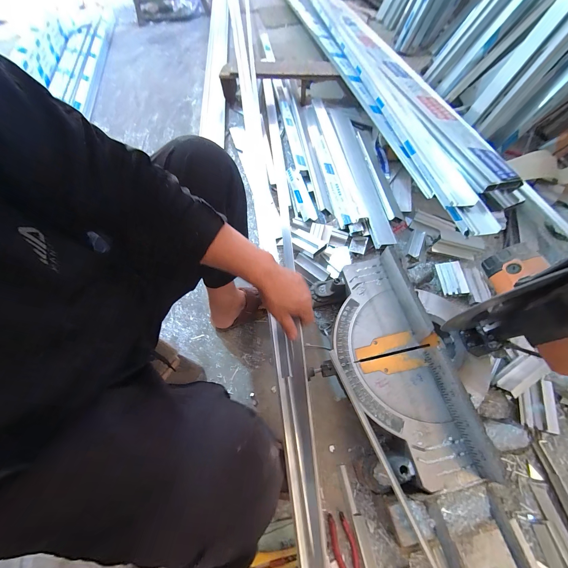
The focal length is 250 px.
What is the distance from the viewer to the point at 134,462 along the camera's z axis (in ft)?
0.62

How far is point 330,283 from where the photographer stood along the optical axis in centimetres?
69.8

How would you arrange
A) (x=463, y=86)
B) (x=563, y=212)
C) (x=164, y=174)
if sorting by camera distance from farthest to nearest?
(x=463, y=86)
(x=563, y=212)
(x=164, y=174)

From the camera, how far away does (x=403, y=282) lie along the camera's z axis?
574 millimetres

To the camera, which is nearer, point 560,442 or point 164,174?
point 164,174

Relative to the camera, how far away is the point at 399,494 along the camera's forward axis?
462 millimetres

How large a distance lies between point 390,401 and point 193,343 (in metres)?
0.53

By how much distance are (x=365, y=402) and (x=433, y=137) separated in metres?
0.82

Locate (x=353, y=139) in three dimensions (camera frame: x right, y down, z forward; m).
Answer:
(0.313, -0.650, 1.116)

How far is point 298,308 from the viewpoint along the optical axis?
402mm

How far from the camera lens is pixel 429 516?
440 millimetres

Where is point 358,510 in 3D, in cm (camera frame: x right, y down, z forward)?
(16.0, 48.6, 53.2)

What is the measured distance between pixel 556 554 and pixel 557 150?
4.447 feet

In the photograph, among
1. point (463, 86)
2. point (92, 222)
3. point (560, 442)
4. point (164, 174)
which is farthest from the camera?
point (463, 86)

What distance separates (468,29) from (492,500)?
1810mm

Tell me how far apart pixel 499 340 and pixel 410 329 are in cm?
15.5

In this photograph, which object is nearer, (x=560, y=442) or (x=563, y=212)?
(x=560, y=442)

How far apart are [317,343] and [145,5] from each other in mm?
2600

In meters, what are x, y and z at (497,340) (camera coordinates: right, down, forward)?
(0.410, 0.109, 0.475)

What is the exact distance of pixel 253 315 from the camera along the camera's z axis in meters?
0.73

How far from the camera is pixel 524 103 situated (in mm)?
942

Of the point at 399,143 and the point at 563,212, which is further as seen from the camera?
the point at 563,212

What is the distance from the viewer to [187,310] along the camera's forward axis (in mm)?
763
